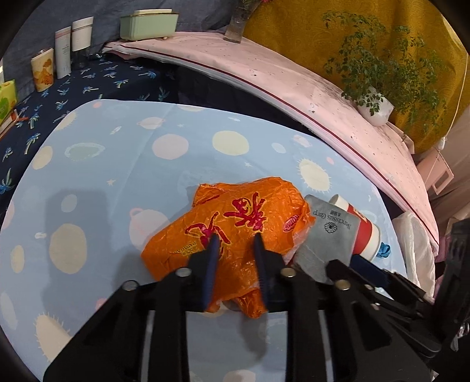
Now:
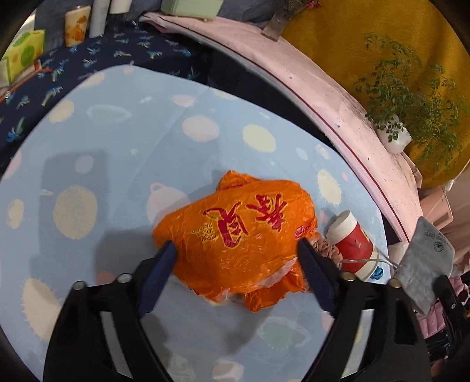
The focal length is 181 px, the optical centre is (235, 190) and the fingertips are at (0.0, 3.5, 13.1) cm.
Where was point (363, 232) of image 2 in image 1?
[358, 213]
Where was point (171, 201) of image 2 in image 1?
[154, 226]
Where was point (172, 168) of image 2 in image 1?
[148, 191]
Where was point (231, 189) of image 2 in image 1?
[207, 202]
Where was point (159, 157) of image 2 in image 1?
[134, 182]
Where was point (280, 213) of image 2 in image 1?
[260, 212]
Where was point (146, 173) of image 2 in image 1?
[124, 200]
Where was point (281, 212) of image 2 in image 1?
[261, 211]
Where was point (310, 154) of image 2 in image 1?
[287, 146]
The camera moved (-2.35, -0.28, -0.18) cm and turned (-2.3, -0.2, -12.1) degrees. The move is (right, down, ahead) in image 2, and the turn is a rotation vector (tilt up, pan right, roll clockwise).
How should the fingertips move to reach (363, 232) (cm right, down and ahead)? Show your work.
Match in image 1: (358, 213)
Lens distortion: too large to triangulate
Depth by eye ≈ 19.3 cm
Right of the camera ≈ 17.1 cm
Down from the camera ≈ 5.6 cm
From the fingertips = (right, down, depth) − fingertips = (17.1, 5.6, 19.3) − (0.0, 3.5, 13.1) = (17.1, 2.1, 6.2) cm
Between the fingers? no
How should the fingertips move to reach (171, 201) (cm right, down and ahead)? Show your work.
Match in image 1: (154, 226)
Lens distortion: too large to triangulate
Depth by eye ≈ 15.7 cm
Right of the camera ≈ -5.8 cm
Down from the camera ≈ 1.0 cm
From the fingertips = (right, down, depth) − fingertips = (-5.8, 1.0, 15.7) − (0.0, 3.5, 13.1) = (-5.8, -2.5, 2.6) cm
Between the fingers? no
